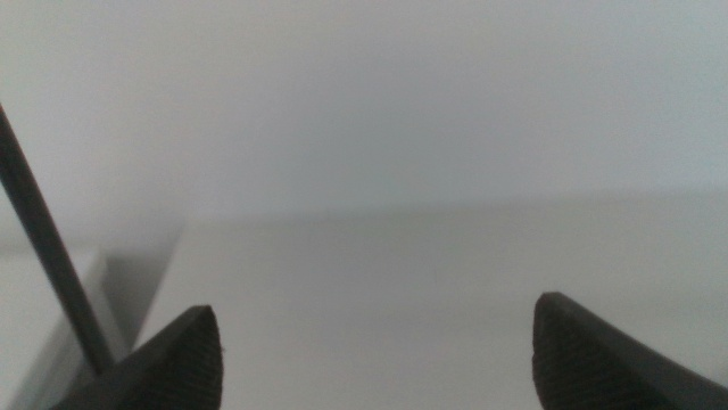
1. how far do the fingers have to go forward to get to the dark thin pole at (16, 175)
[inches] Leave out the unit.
8.7
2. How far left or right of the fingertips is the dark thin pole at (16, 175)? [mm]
230 left
